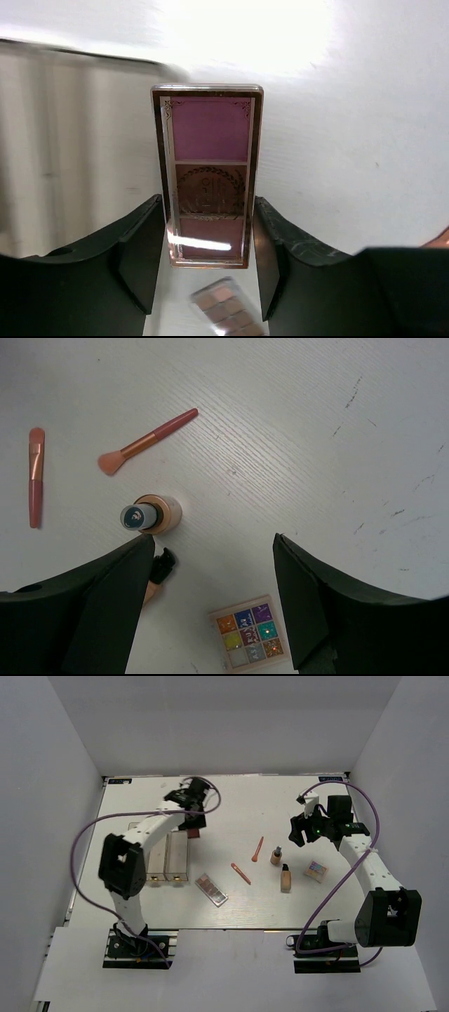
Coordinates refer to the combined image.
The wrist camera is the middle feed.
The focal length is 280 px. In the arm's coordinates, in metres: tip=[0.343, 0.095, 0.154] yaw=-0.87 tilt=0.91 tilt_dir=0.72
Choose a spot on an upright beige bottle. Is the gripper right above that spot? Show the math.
Upright beige bottle: pixel (151, 514)
Spot straight below the gripper: (221, 528)
Error right in the image ≈ -0.051 m
Error up in the image ≈ 0.014 m
Image right, in the arm's axes = (cos(yaw), sin(yaw)) = (cos(-0.87), sin(-0.87)) = (0.645, -0.764)
Image up, in the arm's axes = (-sin(yaw), cos(yaw)) = (0.764, 0.645)
Move = error right × image right + error up × image up = -0.051 × (0.645, -0.764) + 0.014 × (0.764, 0.645) = (-0.022, 0.048) m
New position = tip + move = (0.343, 0.095) + (-0.022, 0.048) = (0.321, 0.143) m
Distance to move = √((-0.022)² + 0.048²) = 0.053 m
Lined up (within 0.02 m)? 0.053 ≥ 0.02, so no
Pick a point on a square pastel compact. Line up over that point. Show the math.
Square pastel compact: pixel (249, 633)
Spot straight below the gripper: (221, 528)
Error right in the image ≈ 0.030 m
Error up in the image ≈ -0.110 m
Image right, in the arm's axes = (cos(yaw), sin(yaw)) = (cos(-0.87), sin(-0.87)) = (0.645, -0.764)
Image up, in the arm's axes = (-sin(yaw), cos(yaw)) = (0.764, 0.645)
Move = error right × image right + error up × image up = 0.030 × (0.645, -0.764) + (-0.110) × (0.764, 0.645) = (-0.065, -0.094) m
New position = tip + move = (0.343, 0.095) + (-0.065, -0.094) = (0.278, 0.001) m
Distance to move = √((-0.065)² + (-0.094)²) = 0.114 m
Lined up already (within 0.02 m)? 0.114 ≥ 0.02, so no
